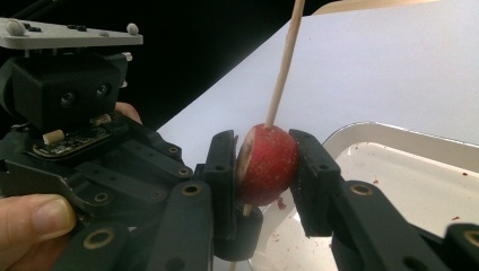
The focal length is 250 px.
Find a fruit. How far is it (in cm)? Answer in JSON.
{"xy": [267, 165], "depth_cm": 8.3}
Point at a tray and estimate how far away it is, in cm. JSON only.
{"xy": [421, 166], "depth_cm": 17.3}
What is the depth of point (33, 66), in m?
0.102
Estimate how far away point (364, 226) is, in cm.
5.6
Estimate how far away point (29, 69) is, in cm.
10.0
